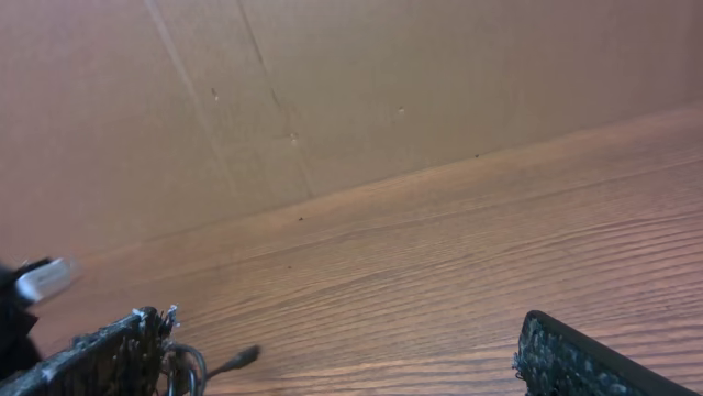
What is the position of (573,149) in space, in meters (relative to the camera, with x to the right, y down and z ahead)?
(0.333, -0.070, 0.522)

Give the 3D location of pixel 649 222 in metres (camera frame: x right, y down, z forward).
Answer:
(0.297, 0.026, 0.348)

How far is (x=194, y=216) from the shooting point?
27.99 inches

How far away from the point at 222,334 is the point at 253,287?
0.077 meters

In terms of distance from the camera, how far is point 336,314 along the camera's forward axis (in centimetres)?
37.3

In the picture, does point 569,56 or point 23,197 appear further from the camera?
point 23,197

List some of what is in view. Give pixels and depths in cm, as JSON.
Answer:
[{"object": "brown cardboard wall", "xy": [331, 88], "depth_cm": 58.2}]

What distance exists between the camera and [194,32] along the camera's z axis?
0.564m

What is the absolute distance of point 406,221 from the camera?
0.492 m

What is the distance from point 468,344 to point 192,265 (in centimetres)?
45.2

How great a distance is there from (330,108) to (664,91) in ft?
1.688

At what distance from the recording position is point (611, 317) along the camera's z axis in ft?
0.899

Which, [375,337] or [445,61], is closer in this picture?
[375,337]

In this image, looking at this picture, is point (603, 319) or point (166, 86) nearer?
point (603, 319)

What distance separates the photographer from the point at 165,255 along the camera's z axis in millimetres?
649

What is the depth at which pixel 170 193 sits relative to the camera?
69.4 centimetres

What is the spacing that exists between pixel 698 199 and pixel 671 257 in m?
0.101

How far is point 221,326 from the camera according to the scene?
1.361 feet
